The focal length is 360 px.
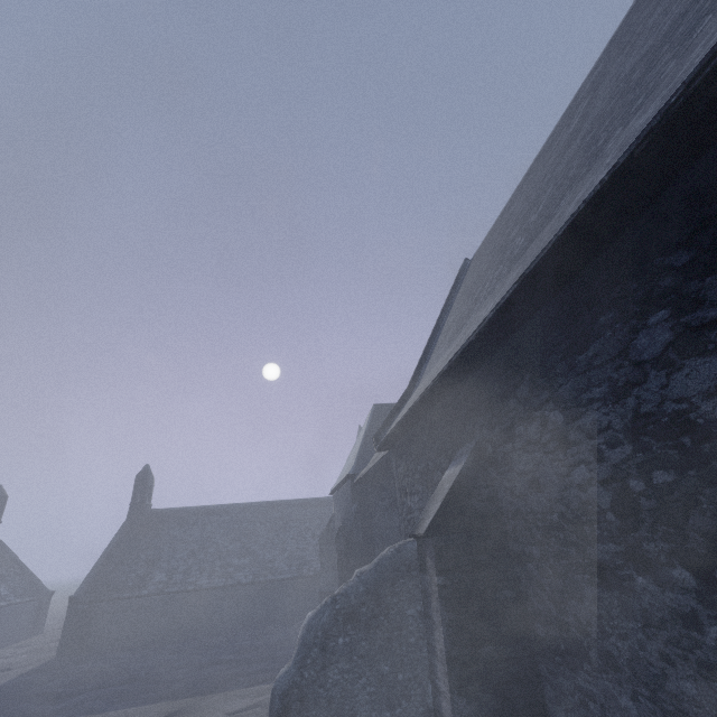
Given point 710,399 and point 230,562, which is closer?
point 710,399

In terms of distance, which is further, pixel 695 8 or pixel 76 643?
pixel 76 643

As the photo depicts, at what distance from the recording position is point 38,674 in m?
19.2

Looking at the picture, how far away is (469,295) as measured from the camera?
348 inches

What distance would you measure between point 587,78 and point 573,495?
8.79m

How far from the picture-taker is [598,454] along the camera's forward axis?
3.19 m

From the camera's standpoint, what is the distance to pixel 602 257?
3.15 metres

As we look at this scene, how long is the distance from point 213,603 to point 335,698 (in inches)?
964

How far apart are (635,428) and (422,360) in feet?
27.1

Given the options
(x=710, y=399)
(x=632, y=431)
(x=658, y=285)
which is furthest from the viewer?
(x=632, y=431)

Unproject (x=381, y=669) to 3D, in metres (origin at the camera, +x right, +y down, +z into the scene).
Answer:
(0.42, 5.65, 6.52)

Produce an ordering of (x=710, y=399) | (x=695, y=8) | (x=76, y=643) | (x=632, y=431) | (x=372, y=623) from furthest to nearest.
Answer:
(x=76, y=643) > (x=372, y=623) > (x=695, y=8) > (x=632, y=431) > (x=710, y=399)

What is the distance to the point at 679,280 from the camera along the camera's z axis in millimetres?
2531

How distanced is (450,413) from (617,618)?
3376mm

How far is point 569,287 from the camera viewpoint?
352cm

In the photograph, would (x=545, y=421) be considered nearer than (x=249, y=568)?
Yes

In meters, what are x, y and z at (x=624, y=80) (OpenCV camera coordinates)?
(3.52, -3.69, 4.75)

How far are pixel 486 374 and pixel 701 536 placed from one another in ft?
9.23

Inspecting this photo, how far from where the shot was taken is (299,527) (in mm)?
32000

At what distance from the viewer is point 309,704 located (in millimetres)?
6203

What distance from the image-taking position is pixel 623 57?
5.42 meters

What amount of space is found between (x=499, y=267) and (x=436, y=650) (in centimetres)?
611

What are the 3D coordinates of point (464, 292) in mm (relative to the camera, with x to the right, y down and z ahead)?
(2985, -1848, 10109)
